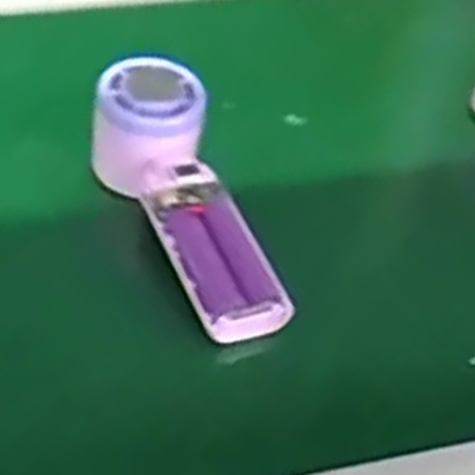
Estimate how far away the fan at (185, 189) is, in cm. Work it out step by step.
Edges: (121, 59), (237, 342)
True size: about 15.5 cm
Size in the image = sqrt((237 - 121)^2 + (342 - 59)^2) = 306 px
Focal length: about 1070 px
Distance = focal length * true size / size in the image = 1070 * 15.5 / 306 = 54.2 cm
